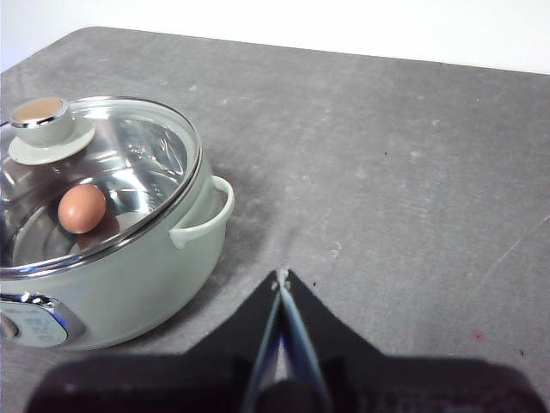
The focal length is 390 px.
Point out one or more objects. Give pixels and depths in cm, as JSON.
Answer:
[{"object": "egg", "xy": [82, 209], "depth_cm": 38.8}]

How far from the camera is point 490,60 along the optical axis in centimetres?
68.1

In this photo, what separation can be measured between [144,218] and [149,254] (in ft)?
0.093

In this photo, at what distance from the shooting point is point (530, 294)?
1.256 ft

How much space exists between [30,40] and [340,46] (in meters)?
0.848

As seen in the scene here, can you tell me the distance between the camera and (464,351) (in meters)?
0.349

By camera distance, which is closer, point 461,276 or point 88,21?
point 461,276

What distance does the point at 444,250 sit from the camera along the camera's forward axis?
0.425 meters

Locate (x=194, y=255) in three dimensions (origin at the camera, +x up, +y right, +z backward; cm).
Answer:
(-4.5, -7.8, -34.7)

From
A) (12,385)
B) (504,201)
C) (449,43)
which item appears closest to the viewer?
(12,385)

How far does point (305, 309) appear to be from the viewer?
3.92 inches

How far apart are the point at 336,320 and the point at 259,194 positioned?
416mm

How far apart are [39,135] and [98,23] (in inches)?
30.85

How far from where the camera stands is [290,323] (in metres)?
0.102

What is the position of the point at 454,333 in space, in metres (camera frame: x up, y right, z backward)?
(-0.119, 0.160, -0.361)

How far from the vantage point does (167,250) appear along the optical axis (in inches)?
12.50

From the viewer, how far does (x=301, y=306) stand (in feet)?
0.330

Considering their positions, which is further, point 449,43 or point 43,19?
point 43,19
